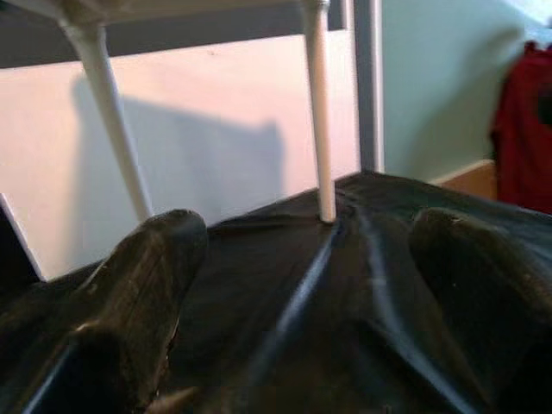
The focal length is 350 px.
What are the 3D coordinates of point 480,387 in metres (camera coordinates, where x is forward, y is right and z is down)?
(0.073, 0.042, 0.038)

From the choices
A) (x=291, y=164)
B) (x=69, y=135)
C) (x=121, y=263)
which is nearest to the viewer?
(x=121, y=263)

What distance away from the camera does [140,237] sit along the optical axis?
0.073 metres

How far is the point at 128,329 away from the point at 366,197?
0.783m

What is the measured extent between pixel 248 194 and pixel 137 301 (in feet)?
2.497

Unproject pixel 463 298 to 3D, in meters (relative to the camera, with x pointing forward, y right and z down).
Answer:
(0.078, 0.041, 0.021)

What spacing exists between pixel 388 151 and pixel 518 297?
1.035 metres

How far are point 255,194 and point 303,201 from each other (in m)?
0.113

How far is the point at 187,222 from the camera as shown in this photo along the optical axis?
0.287 feet

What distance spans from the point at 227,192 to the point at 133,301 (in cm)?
73.8

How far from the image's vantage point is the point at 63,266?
0.670m

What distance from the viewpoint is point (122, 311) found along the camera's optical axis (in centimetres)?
6.0

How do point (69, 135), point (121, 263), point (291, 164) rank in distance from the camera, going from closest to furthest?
1. point (121, 263)
2. point (69, 135)
3. point (291, 164)

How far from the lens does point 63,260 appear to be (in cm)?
66.8

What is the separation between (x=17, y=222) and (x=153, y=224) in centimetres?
69.1

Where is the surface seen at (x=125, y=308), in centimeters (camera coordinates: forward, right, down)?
(6.0, -2.6, 1.8)

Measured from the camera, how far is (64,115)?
0.598 meters

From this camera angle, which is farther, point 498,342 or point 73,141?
point 73,141

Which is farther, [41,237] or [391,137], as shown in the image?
[391,137]

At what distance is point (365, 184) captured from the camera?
0.879 metres

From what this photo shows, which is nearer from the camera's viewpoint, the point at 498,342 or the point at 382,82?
the point at 498,342

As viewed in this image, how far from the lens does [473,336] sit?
0.074 m

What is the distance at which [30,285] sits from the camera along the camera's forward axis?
25.74 inches
